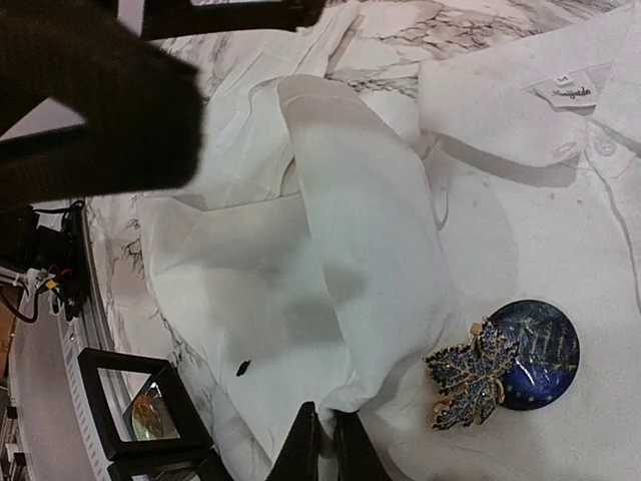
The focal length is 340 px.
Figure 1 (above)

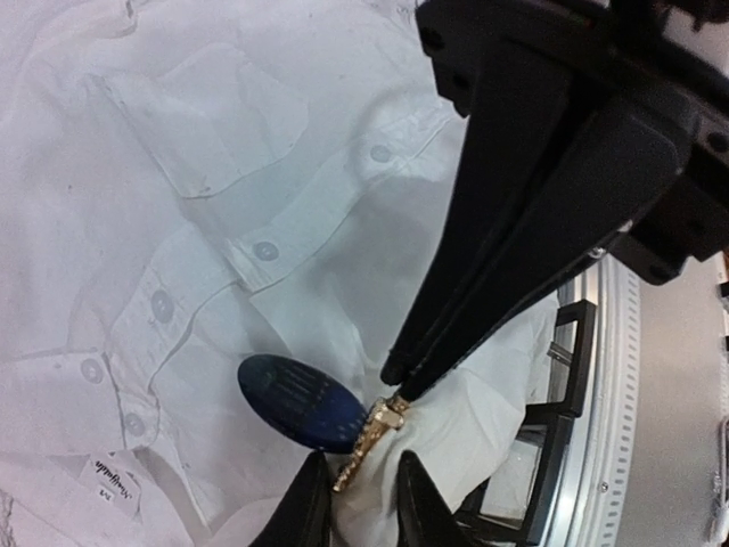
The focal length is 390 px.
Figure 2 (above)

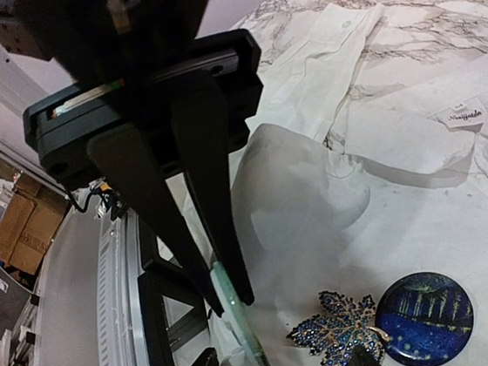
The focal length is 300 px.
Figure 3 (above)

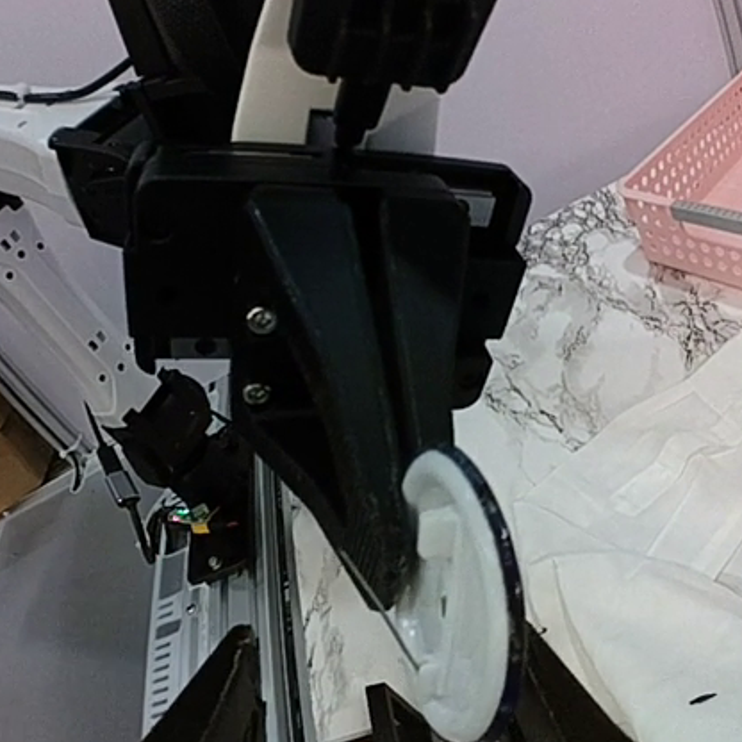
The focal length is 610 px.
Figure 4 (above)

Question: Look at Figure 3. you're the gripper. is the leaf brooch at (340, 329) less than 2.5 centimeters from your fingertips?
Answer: nope

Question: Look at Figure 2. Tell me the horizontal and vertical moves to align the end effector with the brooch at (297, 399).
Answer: Shift 1.8 centimeters left and 1.0 centimeters up.

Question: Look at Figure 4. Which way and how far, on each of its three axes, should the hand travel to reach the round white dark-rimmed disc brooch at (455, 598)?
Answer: I'd say 0.9 centimeters right, 2.7 centimeters up and 1.2 centimeters back.

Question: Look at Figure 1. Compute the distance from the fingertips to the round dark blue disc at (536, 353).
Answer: That's about 8.1 centimeters.

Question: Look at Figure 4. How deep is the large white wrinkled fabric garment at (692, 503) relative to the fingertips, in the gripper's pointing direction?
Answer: Roughly 19.1 centimeters.

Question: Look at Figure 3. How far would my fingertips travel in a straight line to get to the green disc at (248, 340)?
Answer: Estimated at 1.7 centimeters.

